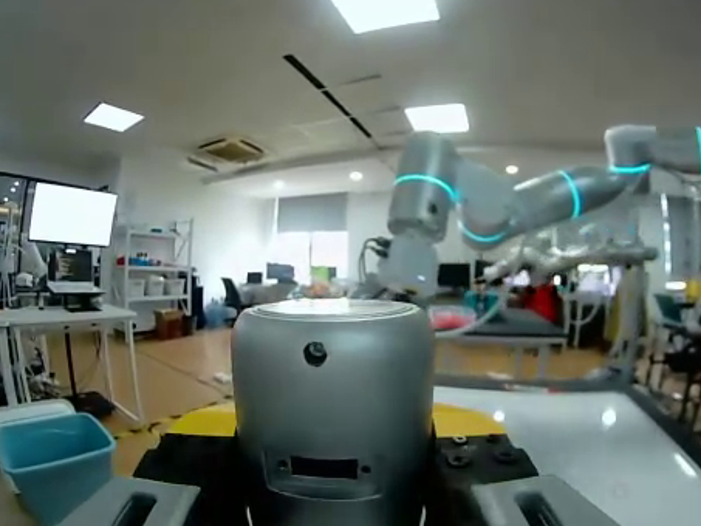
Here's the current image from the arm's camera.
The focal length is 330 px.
The distance between the camera and the probe @ (331, 503) comes out to 7 cm.
Seen from the camera, the point at (415, 252) lies at a depth of 47 cm.
Straight-line distance, the point at (266, 472) to the probe @ (331, 503): 2 cm.
The range from the camera to the point at (311, 324) is 7 cm.
Checking the point at (257, 274) against the point at (526, 93), the one with less depth is the point at (526, 93).
